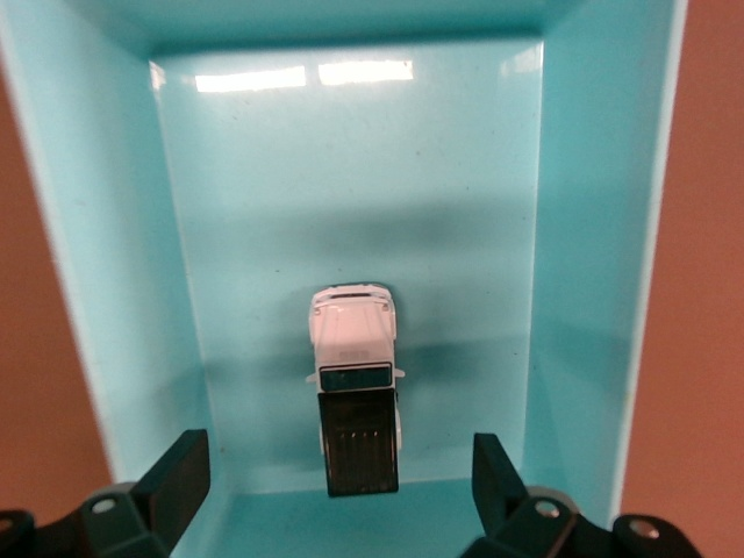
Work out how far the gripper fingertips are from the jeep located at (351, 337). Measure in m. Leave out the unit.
0.096
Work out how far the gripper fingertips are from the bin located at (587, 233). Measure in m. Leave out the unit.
0.157
